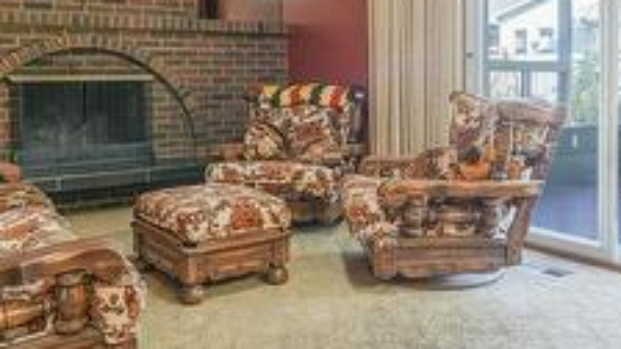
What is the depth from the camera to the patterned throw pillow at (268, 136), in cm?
422.7
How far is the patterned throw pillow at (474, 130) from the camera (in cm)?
326.1
